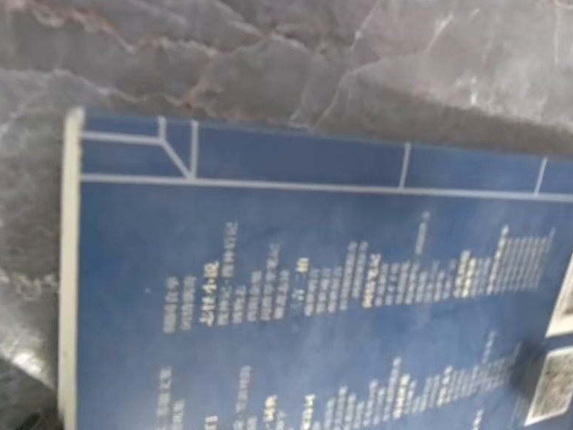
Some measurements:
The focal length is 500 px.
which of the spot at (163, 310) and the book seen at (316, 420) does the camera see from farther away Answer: book seen at (316, 420)
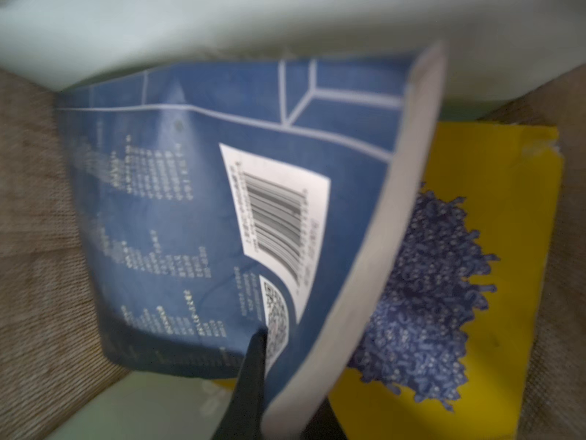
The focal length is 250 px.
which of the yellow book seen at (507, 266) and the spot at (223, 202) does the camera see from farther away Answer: yellow book seen at (507, 266)
